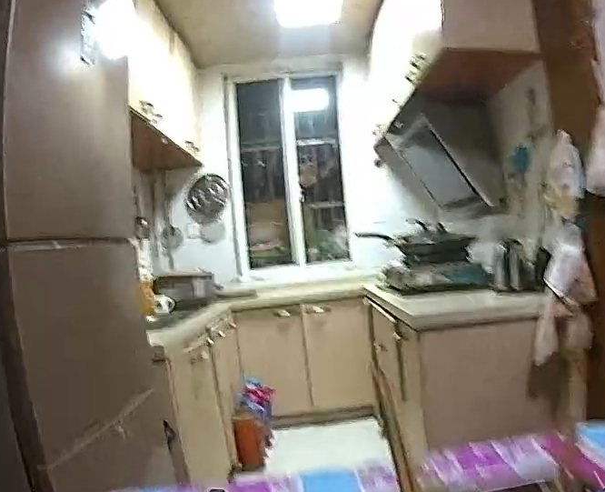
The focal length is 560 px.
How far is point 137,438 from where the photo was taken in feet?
3.780

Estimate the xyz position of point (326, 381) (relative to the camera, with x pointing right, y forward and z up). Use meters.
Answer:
(0.133, 3.200, -0.785)

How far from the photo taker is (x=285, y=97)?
3752 millimetres

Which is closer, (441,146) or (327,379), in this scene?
(441,146)

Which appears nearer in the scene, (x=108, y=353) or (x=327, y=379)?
(x=108, y=353)

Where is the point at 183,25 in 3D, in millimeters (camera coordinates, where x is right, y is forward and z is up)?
(-695, 2903, 1223)

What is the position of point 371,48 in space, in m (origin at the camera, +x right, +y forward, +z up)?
(0.397, 3.485, 1.293)

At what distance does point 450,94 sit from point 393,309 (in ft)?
3.174

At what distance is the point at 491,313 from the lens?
1720 mm

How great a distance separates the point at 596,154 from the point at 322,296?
1990 mm

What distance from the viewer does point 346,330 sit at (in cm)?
317.3

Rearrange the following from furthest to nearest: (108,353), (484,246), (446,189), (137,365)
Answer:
(446,189) → (484,246) → (137,365) → (108,353)

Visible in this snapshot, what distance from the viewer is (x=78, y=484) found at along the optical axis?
2.851 ft

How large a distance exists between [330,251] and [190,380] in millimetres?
1938

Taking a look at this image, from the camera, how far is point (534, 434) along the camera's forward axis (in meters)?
1.729

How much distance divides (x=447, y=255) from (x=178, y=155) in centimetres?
166.8

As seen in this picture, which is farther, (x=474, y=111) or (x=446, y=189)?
(x=446, y=189)

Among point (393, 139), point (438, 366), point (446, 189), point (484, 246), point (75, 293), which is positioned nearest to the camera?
point (75, 293)

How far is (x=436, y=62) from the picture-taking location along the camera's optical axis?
1.909m

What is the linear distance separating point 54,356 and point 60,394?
6.5cm

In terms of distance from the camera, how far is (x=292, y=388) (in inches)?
126.29

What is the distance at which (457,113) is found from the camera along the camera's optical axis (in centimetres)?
236.3

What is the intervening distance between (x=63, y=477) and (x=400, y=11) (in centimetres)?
226.5
